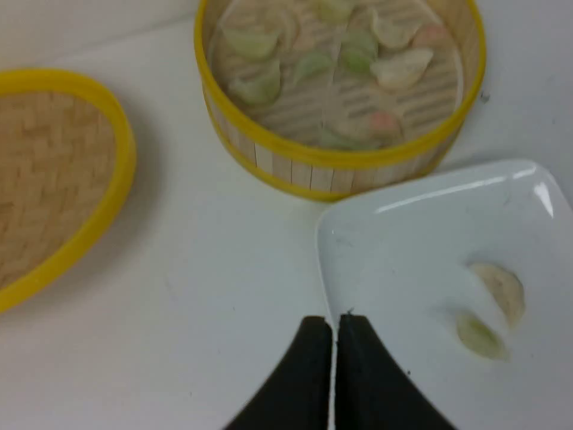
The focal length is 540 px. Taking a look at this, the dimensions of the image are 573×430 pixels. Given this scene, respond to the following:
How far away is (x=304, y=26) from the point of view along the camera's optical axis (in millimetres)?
527

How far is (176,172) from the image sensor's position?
19.49 inches

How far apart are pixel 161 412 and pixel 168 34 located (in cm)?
36.6

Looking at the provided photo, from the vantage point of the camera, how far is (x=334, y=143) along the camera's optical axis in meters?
0.46

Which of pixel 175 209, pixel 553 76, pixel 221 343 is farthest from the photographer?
pixel 553 76

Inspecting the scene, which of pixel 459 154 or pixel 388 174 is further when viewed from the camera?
pixel 459 154

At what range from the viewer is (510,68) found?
0.55 metres

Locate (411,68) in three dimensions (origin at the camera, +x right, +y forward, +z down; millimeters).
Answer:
(113, 484, -133)

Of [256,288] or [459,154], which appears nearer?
[256,288]

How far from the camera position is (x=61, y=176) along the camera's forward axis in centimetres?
44.6

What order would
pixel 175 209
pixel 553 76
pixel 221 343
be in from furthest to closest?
pixel 553 76 > pixel 175 209 > pixel 221 343

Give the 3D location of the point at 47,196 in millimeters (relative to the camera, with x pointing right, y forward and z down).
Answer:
(-187, 441, -14)

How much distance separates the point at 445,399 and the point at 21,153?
40.0 centimetres

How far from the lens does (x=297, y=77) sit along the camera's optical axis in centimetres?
49.8

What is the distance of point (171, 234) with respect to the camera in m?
0.47

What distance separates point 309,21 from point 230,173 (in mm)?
171

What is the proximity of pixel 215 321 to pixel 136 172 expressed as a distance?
0.513 ft

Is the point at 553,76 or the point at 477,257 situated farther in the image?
the point at 553,76

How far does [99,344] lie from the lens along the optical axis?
42.8 centimetres

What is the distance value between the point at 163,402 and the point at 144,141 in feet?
0.77

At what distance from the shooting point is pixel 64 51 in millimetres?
536

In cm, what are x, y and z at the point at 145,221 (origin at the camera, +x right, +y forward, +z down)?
(-12.1, 47.4, 0.6)

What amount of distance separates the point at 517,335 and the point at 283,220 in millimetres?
218
